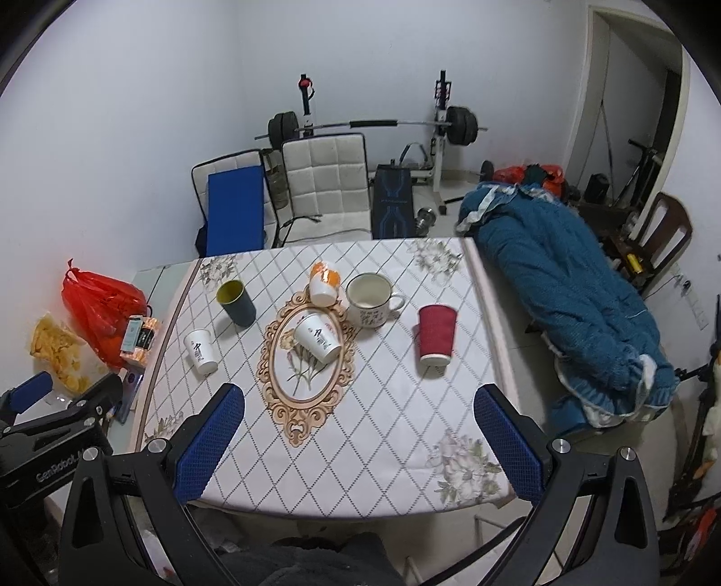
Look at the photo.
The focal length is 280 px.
Report the depth value at pixel 458,377. -> Pixel 458,377 sits about 0.53 m away.
the depth at pixel 480,106? -> Somewhere near 1.70 m.
What's the camera depth reading for pixel 433,93? -> 1.66 m from the camera.
Is pixel 503,94 in excess of 0.8 m from the lens? (yes/no) -> Yes.
Can you tell how far pixel 547,117 is from the camera? -> Roughly 1.64 m.
